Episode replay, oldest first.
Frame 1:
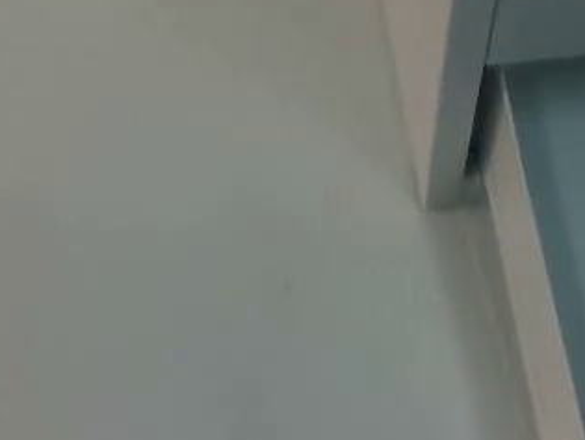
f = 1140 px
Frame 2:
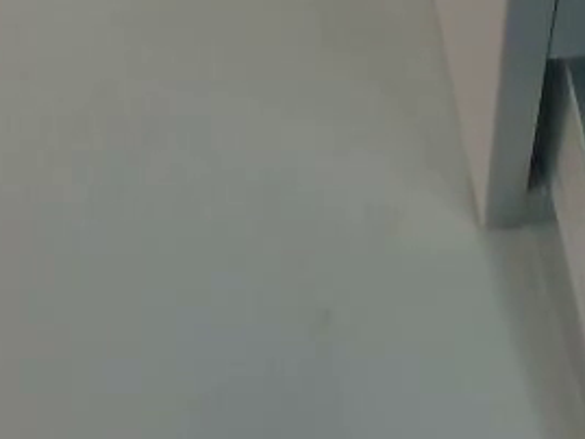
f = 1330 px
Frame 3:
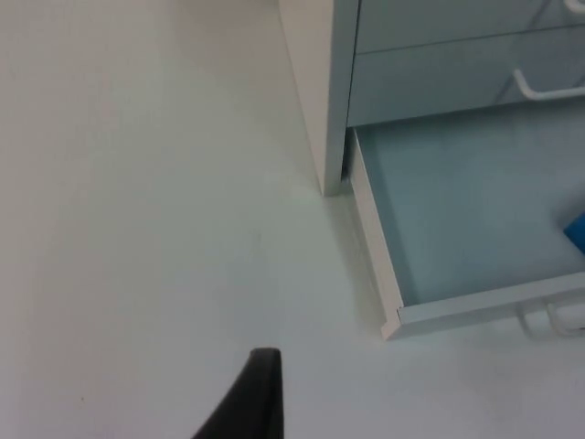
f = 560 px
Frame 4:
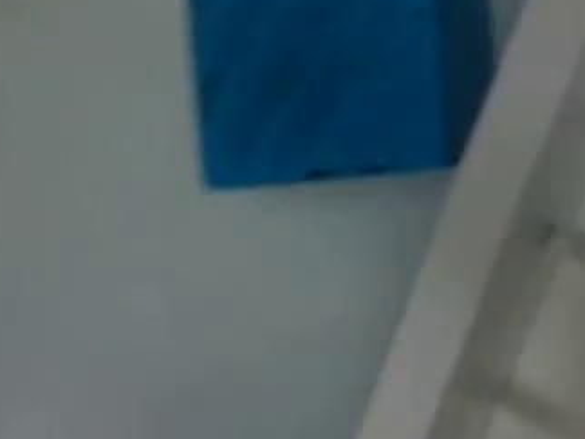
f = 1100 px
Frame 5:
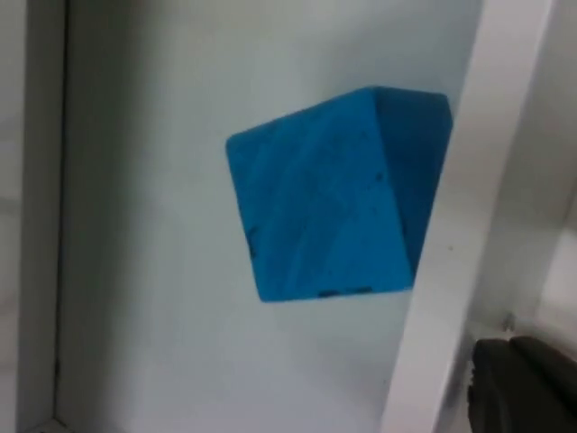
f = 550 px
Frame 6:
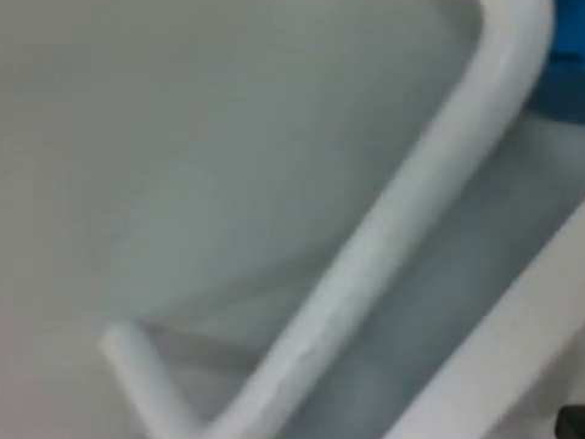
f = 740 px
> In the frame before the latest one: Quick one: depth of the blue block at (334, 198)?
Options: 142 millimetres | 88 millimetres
142 millimetres
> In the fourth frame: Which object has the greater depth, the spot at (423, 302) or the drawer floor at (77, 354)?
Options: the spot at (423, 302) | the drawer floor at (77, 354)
the drawer floor at (77, 354)
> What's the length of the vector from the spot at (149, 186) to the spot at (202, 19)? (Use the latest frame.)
21 millimetres.
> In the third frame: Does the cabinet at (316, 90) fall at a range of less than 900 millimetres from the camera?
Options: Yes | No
Yes
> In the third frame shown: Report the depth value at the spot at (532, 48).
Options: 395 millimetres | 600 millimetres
395 millimetres
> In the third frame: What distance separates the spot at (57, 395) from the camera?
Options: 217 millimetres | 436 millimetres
436 millimetres
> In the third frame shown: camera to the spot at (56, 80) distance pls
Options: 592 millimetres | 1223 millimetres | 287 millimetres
592 millimetres
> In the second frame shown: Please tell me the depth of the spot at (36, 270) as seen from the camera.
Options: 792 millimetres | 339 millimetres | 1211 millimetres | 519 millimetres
519 millimetres
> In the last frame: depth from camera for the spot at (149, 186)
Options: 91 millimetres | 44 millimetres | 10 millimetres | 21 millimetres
91 millimetres
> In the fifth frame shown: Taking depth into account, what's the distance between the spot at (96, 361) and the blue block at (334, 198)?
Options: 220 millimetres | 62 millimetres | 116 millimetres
220 millimetres
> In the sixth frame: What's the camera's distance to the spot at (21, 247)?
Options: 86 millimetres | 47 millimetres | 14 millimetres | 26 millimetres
86 millimetres
